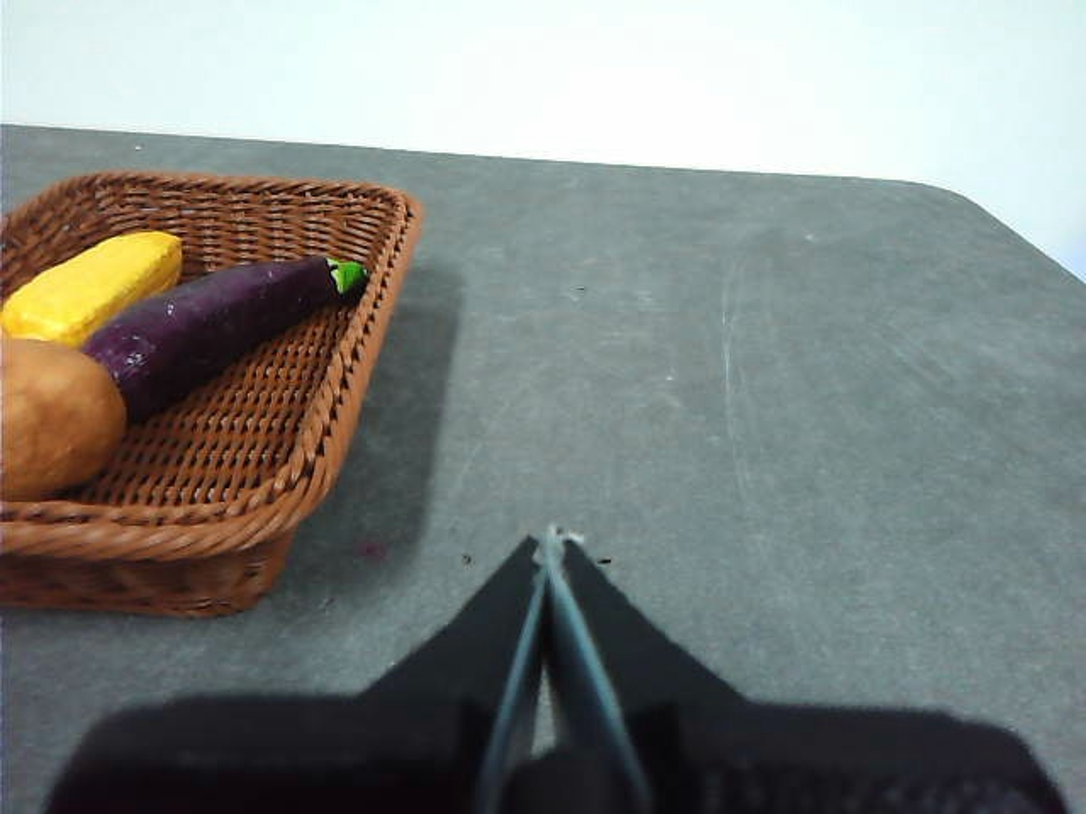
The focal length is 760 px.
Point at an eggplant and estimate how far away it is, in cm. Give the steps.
Position in the image: (212, 328)
Opposite edges: (205, 274), (248, 351)
Span in the image = sqrt((248 - 205)^2 + (351 - 274)^2) = 88 px
Physical span ≈ 3.9 cm
Depth = focal length * physical span / span in the image = 760 * 3.9 / 88 = 33.7 cm
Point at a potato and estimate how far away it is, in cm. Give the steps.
Position in the image: (51, 416)
Opposite edges: (63, 345), (63, 489)
Span in the image = 489 - 345 = 144 px
Physical span ≈ 5.0 cm
Depth = focal length * physical span / span in the image = 760 * 5.0 / 144 = 26.4 cm
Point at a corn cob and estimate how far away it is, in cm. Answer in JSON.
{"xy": [90, 285], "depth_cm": 33.1}
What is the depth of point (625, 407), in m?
0.380
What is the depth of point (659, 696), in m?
0.079
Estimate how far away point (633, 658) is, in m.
0.087
